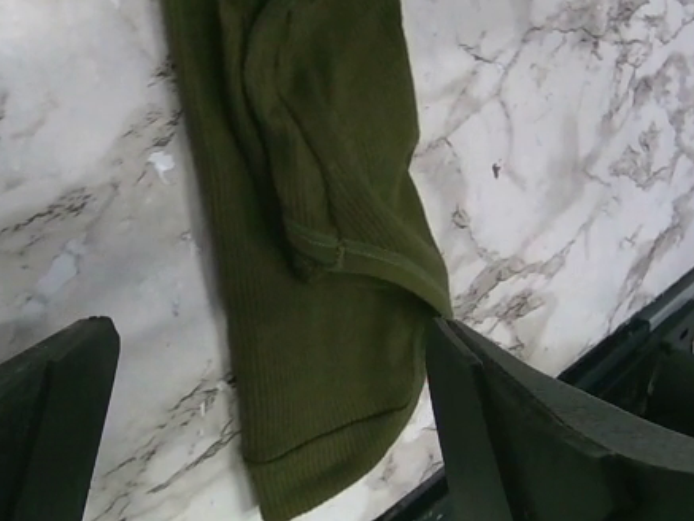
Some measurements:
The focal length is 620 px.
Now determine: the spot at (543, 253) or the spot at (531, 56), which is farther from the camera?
spot at (543, 253)
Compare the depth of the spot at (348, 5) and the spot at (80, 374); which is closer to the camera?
spot at (80, 374)
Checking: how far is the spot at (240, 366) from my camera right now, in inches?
8.0
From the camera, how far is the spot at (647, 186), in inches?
16.7
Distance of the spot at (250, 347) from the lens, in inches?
7.9
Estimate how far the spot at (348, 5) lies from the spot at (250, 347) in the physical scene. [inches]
4.3
